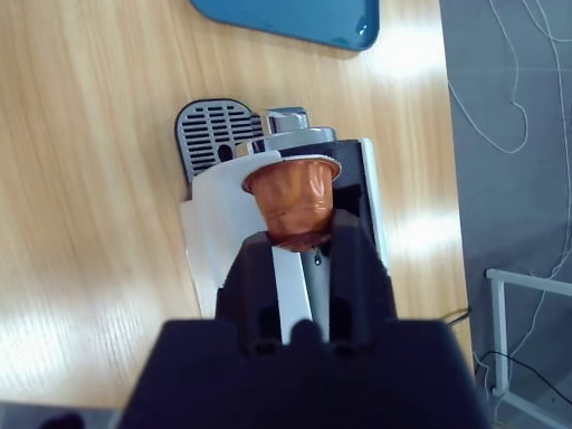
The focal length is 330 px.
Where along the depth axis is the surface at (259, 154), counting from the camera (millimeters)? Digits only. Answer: 165
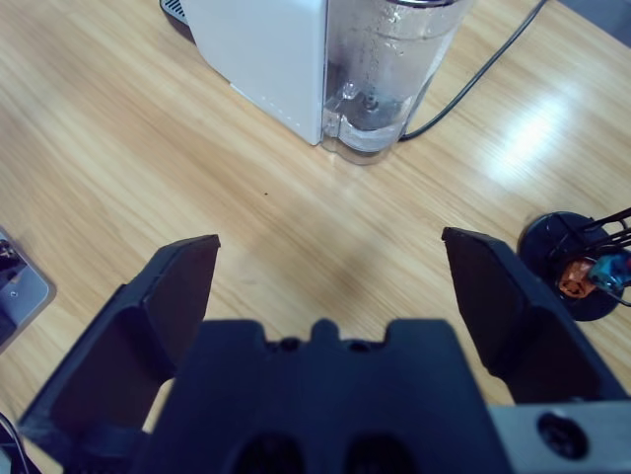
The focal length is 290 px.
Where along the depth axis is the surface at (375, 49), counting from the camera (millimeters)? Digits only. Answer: 188
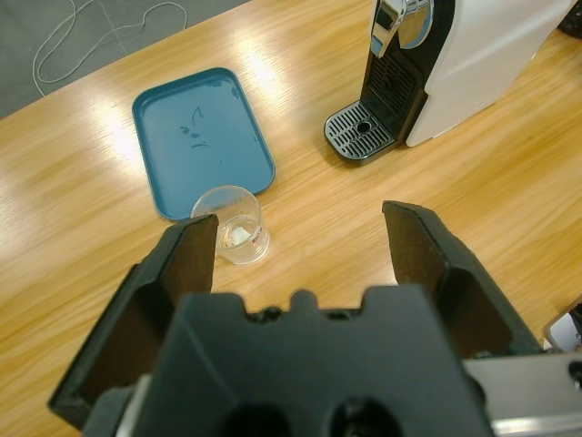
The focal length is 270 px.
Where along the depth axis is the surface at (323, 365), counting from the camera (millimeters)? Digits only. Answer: 45
